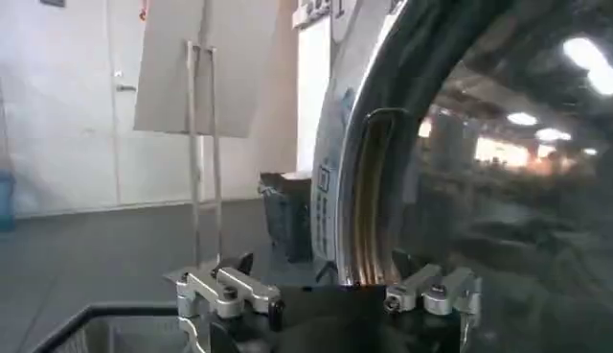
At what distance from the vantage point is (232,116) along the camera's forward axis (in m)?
1.514

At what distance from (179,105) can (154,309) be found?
33.21 inches

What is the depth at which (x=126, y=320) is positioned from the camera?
77.0 centimetres

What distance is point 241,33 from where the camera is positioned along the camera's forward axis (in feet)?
4.625

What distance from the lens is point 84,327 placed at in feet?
2.449

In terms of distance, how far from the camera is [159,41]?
1195mm

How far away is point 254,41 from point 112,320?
4.029 ft

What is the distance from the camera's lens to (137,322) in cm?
77.1

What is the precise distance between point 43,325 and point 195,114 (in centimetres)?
96.1

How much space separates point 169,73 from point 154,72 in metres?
0.054

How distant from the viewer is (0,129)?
9.790ft

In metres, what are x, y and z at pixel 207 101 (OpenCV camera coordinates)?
(-0.455, -0.359, 1.398)

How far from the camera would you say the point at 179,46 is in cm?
124.9

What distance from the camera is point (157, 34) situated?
1.183 m

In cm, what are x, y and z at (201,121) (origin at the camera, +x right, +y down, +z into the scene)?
(-48.1, -27.0, 140.2)

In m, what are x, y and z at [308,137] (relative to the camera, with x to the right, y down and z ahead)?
(-0.009, -0.294, 2.089)
